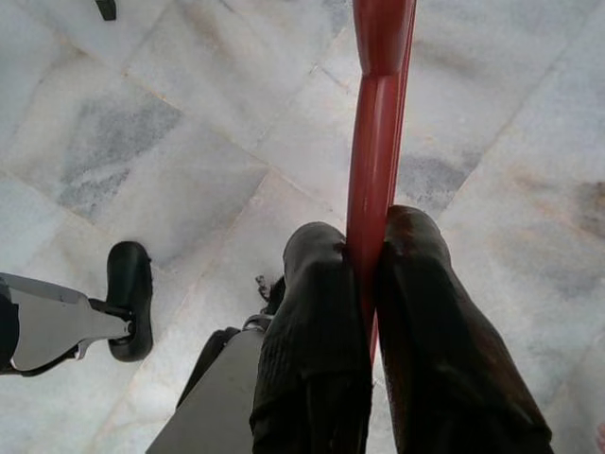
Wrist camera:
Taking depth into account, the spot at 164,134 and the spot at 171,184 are 3.3 in apart.
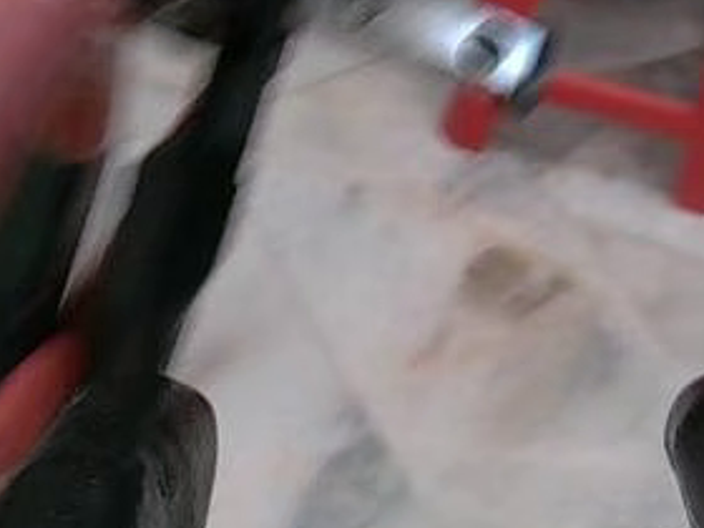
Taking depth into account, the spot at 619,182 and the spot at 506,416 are 12.5 in apart.
